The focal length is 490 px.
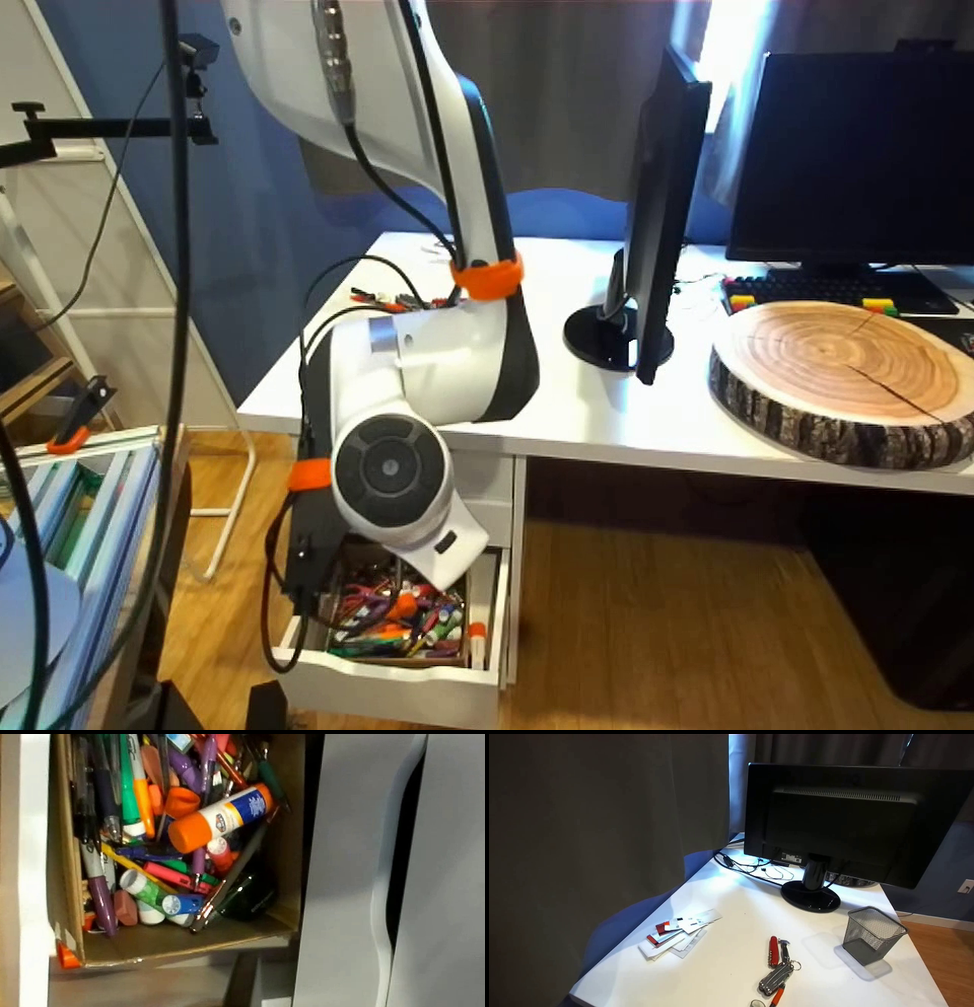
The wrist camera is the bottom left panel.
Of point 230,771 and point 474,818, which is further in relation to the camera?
point 230,771

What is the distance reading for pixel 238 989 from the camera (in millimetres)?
130

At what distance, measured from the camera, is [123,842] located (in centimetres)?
41.5

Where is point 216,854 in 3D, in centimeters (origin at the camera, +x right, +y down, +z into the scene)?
(-2.2, -1.3, 43.4)

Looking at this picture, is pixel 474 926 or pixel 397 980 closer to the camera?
pixel 474 926

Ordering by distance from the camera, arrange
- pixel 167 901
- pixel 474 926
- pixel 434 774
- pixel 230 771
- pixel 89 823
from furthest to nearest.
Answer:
pixel 230 771 > pixel 167 901 > pixel 89 823 > pixel 434 774 > pixel 474 926

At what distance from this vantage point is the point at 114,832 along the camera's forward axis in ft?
1.271

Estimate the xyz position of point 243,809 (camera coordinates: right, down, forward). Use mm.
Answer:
(2, -52, 431)

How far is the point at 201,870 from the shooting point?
44.5cm

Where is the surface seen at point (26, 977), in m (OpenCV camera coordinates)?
(-0.139, 0.070, 0.333)

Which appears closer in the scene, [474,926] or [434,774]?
[474,926]

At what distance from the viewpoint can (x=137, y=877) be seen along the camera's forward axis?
0.418 m

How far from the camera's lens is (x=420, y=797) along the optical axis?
0.331 metres

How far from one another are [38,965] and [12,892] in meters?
0.057

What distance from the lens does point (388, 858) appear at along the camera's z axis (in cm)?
34.5

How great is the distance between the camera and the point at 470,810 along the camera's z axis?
29.5cm

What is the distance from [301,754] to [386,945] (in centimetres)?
18.3

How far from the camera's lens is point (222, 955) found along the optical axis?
1.644 ft

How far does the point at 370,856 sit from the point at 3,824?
28.4 centimetres

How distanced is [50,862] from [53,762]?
0.281ft

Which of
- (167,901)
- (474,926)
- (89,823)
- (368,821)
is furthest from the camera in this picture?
(167,901)

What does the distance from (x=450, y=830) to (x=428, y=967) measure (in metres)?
0.092

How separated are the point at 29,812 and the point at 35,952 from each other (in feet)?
0.297
